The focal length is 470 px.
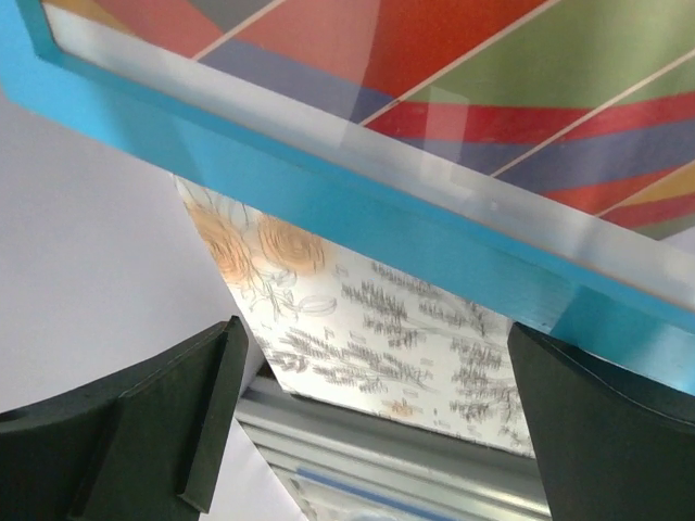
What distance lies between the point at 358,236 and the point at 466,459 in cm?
14.7

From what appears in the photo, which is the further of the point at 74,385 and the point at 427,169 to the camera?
the point at 74,385

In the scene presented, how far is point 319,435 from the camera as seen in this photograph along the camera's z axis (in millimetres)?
274

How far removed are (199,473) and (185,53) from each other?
106 mm

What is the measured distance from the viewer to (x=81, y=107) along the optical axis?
0.144 meters

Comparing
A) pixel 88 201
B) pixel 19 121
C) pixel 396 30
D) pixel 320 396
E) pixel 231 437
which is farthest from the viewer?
pixel 231 437

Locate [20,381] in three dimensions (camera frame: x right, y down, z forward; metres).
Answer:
(-0.129, 0.048, 0.194)

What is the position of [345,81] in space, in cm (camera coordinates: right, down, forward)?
(0.0, -4.2, 11.1)

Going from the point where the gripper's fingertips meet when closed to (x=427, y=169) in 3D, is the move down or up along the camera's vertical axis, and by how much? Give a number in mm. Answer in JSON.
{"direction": "up", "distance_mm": 43}

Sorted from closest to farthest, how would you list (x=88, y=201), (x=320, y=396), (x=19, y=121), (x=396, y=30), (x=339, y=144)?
(x=396, y=30)
(x=339, y=144)
(x=19, y=121)
(x=88, y=201)
(x=320, y=396)

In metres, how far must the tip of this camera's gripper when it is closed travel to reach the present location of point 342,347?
0.053

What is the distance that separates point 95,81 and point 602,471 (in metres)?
0.157

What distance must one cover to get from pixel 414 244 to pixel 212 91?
68mm

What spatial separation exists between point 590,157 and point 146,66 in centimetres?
11.7

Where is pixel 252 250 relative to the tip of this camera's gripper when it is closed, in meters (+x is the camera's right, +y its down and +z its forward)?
(-0.045, -0.024, 0.030)

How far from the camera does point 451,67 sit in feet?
0.322

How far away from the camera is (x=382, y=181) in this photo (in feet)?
0.409

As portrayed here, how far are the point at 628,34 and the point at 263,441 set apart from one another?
309 mm

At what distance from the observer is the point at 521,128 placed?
0.100 m

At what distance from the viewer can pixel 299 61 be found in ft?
0.369

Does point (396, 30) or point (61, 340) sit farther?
point (61, 340)

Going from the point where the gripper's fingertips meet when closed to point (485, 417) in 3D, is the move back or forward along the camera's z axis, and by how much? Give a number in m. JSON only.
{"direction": "forward", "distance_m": 0.038}

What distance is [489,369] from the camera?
16.5 centimetres

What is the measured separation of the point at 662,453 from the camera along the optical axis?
6.4cm

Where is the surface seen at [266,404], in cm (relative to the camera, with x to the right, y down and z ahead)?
(-5.1, 9.2, 30.1)

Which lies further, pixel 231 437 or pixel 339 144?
pixel 231 437

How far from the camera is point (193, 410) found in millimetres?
111
